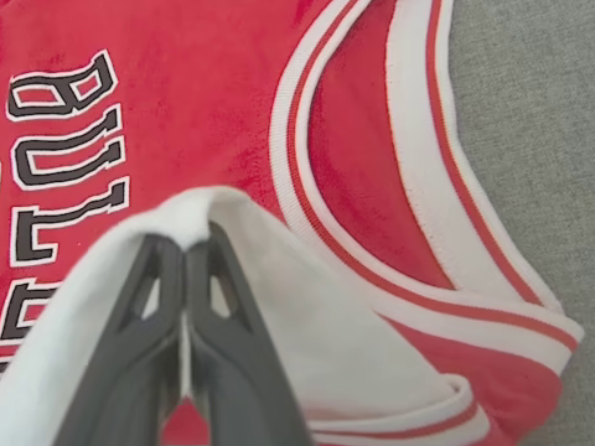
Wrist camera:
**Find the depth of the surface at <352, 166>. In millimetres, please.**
209 mm.

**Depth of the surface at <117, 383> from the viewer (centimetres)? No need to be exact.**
7 cm.

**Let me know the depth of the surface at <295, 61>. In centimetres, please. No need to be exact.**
22 cm.

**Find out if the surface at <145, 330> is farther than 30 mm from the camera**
Yes.

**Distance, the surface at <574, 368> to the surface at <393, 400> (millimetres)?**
75 mm.

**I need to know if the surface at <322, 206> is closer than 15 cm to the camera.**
No.

